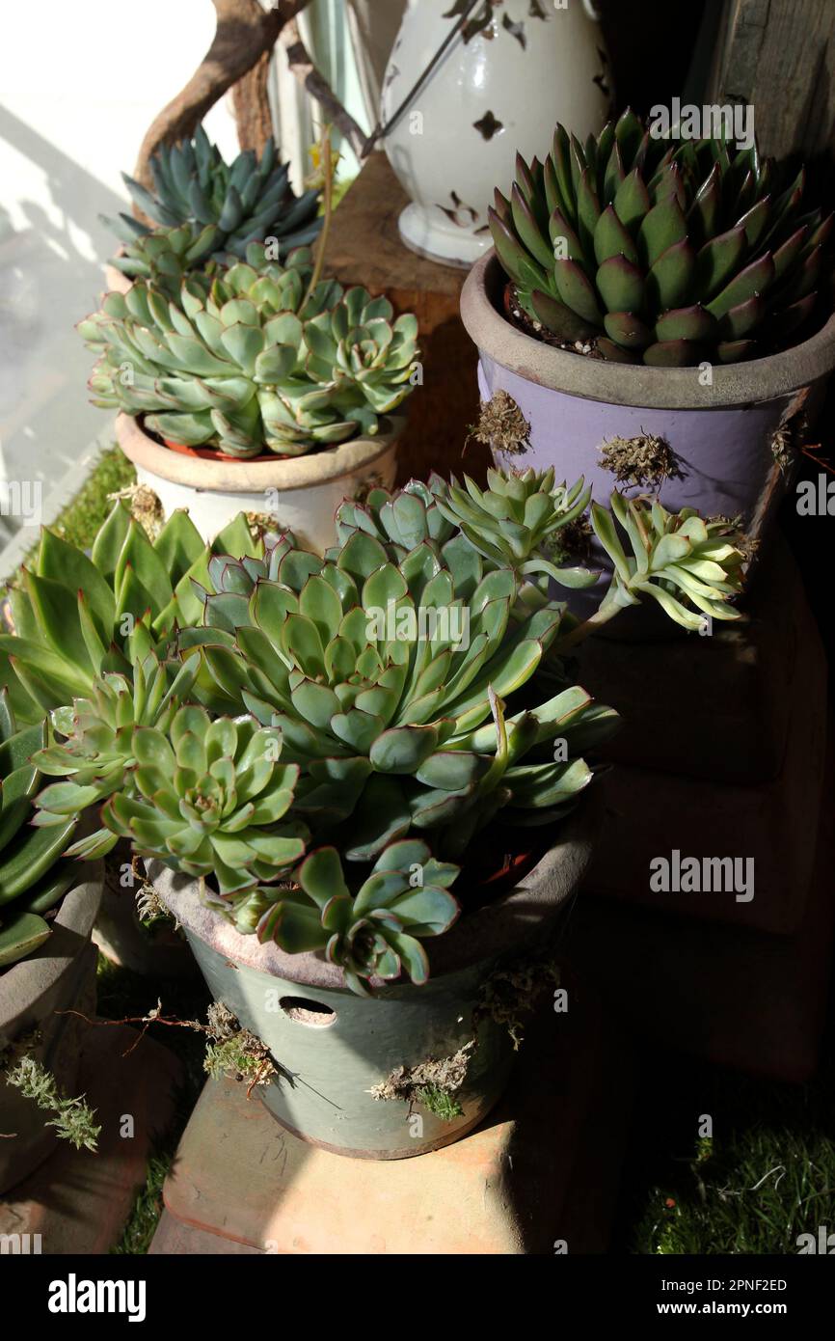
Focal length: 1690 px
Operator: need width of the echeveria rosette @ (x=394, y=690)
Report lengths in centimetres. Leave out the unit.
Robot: 18.0
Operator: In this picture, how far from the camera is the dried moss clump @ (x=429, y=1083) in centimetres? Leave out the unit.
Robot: 77.6
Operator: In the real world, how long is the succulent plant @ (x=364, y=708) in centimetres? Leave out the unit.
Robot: 31.1
